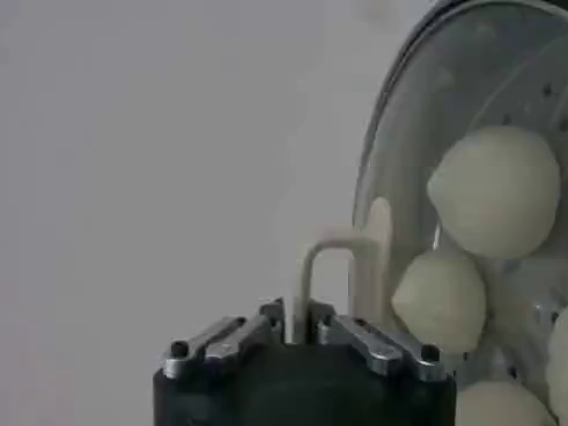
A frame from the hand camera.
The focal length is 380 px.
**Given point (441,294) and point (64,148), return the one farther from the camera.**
point (64,148)

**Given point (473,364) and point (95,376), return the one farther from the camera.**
point (95,376)

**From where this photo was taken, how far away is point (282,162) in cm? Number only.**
53.7

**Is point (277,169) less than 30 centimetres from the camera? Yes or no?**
no

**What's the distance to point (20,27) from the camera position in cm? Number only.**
49.2

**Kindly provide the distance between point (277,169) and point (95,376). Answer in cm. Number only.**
40.4

